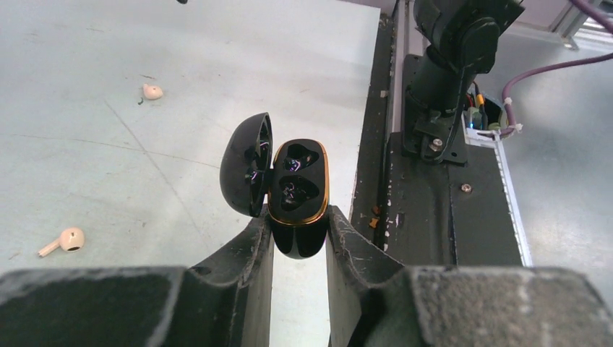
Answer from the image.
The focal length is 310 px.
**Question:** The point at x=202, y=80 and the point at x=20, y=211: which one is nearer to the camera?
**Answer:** point at x=20, y=211

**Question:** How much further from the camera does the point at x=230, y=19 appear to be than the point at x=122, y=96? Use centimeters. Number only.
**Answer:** 13.5

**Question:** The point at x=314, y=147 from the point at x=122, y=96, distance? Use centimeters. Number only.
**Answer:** 31.4

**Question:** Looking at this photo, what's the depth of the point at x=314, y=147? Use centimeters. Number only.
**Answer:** 13.5

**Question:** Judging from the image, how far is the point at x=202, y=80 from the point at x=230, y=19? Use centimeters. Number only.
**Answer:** 16.4

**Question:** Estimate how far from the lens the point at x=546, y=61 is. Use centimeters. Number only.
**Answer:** 49.9

